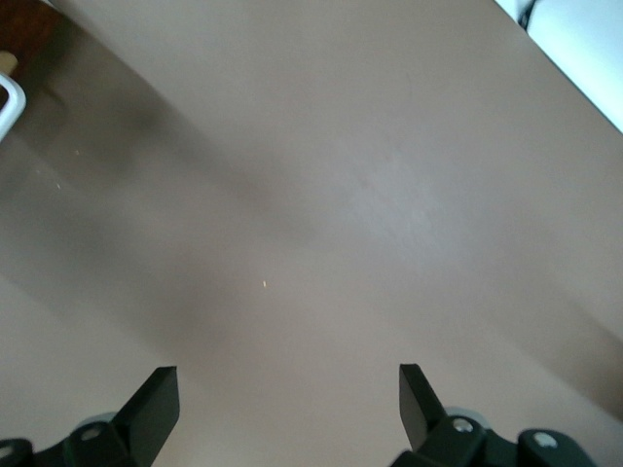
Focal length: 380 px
Of the spot at pixel column 132, row 58 and the spot at pixel column 151, row 410, which has the smaller depth?
Answer: the spot at pixel column 151, row 410
Compute the depth of the spot at pixel column 548, row 200 in camera coordinates. [centimeters] No need to be exact. Say it as you would aloud.
Answer: fifty-two centimetres
Checking: how far is the spot at pixel column 167, row 379 from my camera right now? [centimeters] No need to be exact. Say it as you would aloud.
Answer: fourteen centimetres
Tell me the distance from the viewpoint to the spot at pixel column 140, row 209. [centimeters] No need to be exact. Say it as you would aloud.
Answer: fifty-two centimetres
Camera distance of the spot at pixel column 116, row 367? [centimeters] No need to be exact. Say it as you would aloud.
Answer: fifty-seven centimetres
Estimate depth: the spot at pixel column 549, row 408. [centimeters] No need to be exact. Say it as you would aloud.
Answer: fifty-eight centimetres
what's the real distance the spot at pixel column 151, row 410 to the spot at pixel column 548, row 200
[centimeters] No need to be exact. Say it as you would aloud.
Answer: fifty-six centimetres
